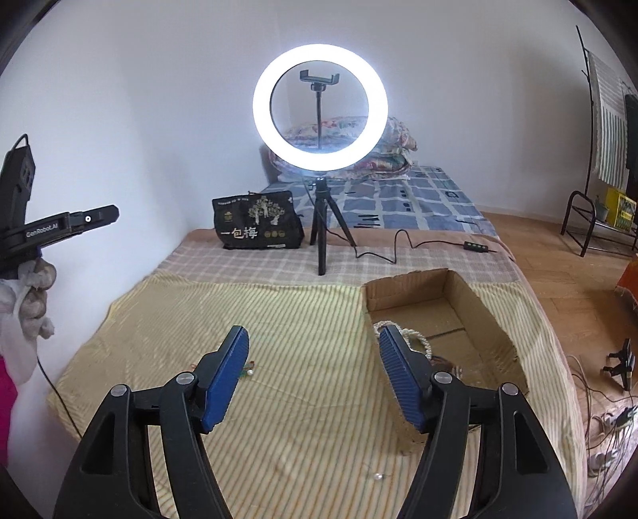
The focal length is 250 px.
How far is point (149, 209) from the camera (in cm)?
57.7
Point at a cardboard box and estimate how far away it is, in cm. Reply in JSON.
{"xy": [435, 303], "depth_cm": 38.7}
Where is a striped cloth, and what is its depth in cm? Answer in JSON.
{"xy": [306, 433], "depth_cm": 24.8}
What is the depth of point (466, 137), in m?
1.25
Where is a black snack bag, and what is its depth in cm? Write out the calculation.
Location: (260, 220)
Opposite edges: (255, 193), (260, 248)
Apparent size = sqrt((260 - 255)^2 + (248 - 193)^2) = 55 px
Real size ≈ 14.3 cm
Depth = focal length * real size / apparent size = 250 * 14.3 / 55 = 65.0 cm
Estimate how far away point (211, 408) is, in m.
0.06
